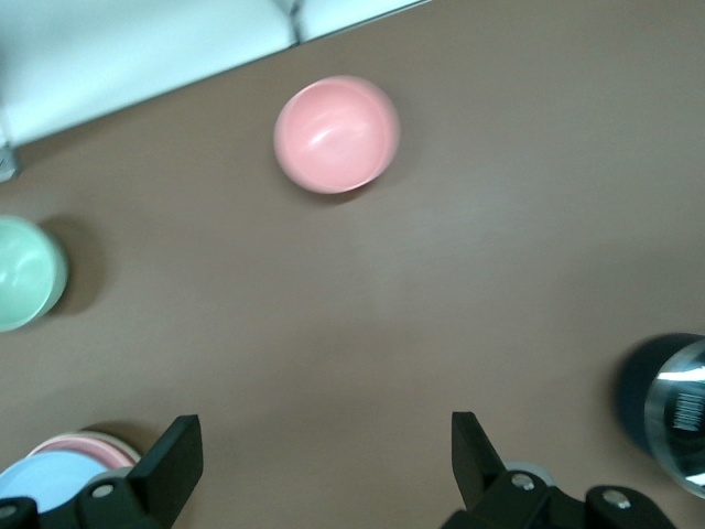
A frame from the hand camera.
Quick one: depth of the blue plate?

503mm

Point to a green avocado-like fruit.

green avocado-like fruit not found

